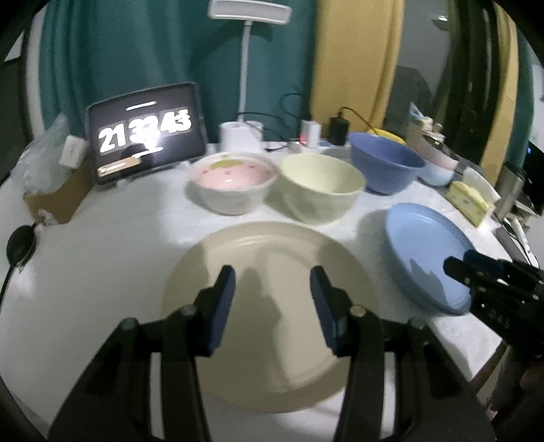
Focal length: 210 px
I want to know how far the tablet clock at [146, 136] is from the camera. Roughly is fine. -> 33 cm
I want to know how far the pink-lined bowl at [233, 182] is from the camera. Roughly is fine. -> 33 cm
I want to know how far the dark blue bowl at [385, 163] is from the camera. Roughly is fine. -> 29 cm
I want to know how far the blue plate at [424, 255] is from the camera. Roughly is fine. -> 23 cm
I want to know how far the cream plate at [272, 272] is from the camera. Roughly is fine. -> 22 cm
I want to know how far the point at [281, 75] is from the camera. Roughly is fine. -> 40 cm
